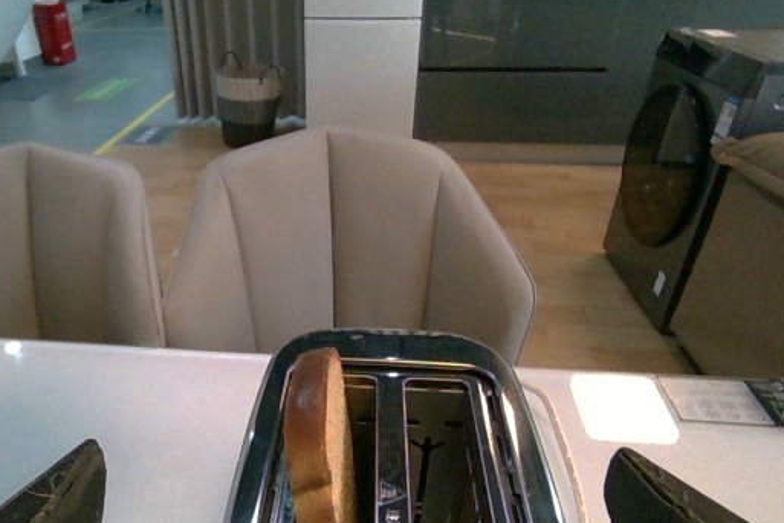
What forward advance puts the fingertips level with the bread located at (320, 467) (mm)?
114
